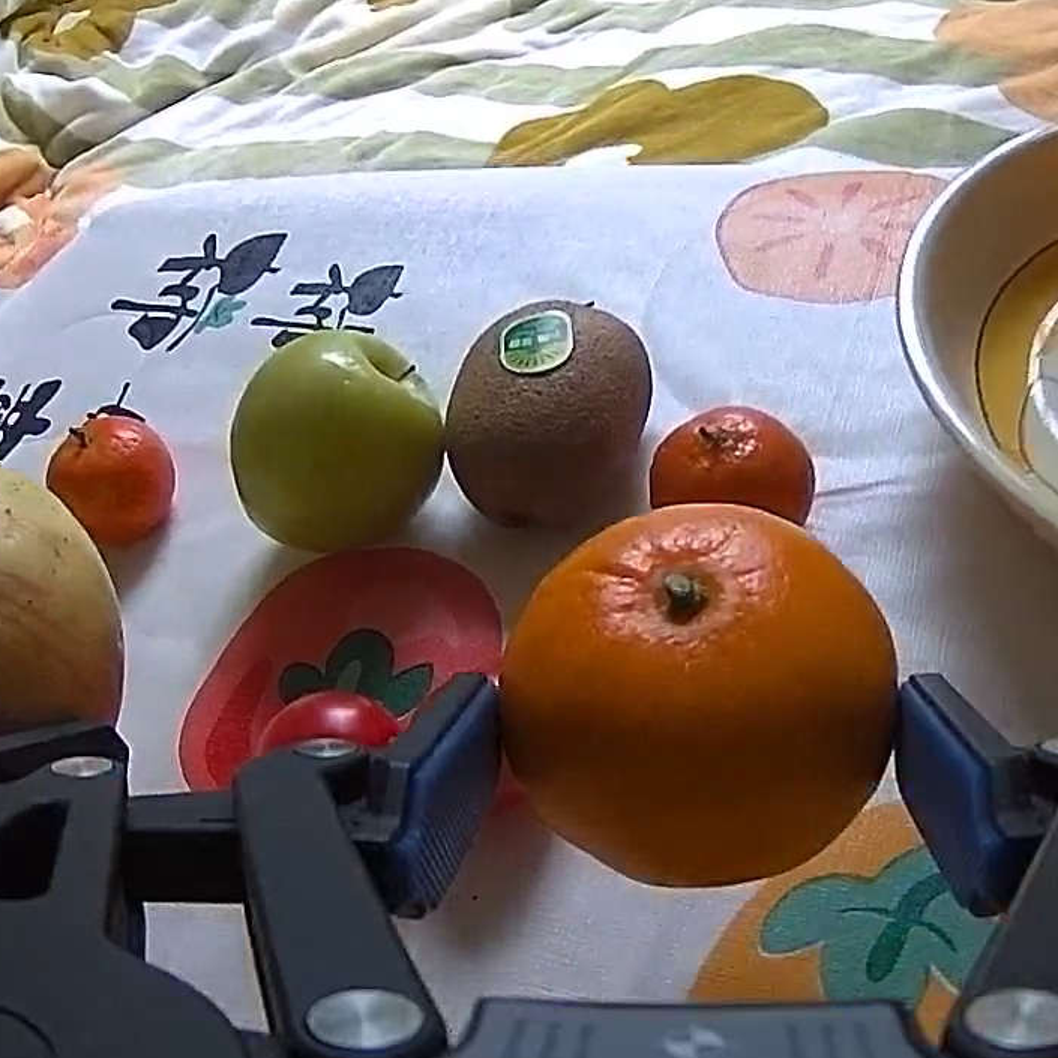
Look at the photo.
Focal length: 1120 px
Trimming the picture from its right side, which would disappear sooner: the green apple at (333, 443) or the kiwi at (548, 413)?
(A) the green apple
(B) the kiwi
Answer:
B
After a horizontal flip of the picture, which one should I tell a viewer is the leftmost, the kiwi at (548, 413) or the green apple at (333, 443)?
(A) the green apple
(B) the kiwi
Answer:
B
